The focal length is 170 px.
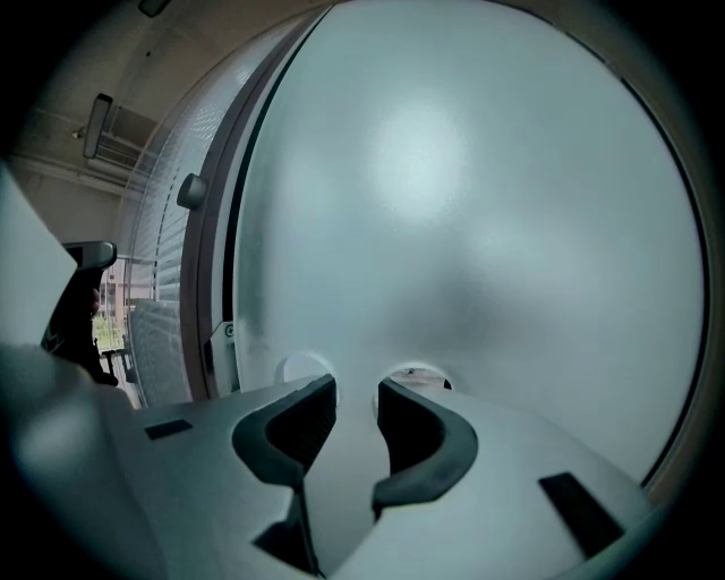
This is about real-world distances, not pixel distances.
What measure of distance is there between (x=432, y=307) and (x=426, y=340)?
2.6 centimetres

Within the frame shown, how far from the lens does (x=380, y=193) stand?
0.13m

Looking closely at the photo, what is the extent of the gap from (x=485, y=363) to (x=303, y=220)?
20.5cm

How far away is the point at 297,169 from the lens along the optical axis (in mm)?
144

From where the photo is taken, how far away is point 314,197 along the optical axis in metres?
0.14

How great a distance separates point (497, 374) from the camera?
0.396ft

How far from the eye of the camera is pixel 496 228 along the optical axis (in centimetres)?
11.9

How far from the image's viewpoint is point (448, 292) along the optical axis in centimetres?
12.4

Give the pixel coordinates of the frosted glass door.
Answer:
(477, 204)

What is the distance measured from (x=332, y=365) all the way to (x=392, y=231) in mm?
120

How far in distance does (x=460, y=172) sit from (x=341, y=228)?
11.6 centimetres

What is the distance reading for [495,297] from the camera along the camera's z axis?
0.394 feet

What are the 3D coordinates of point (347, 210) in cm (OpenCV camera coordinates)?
(-1.2, -6.7, 13.5)

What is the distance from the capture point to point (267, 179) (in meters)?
0.15

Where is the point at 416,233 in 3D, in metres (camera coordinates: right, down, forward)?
(0.043, -0.044, 0.127)
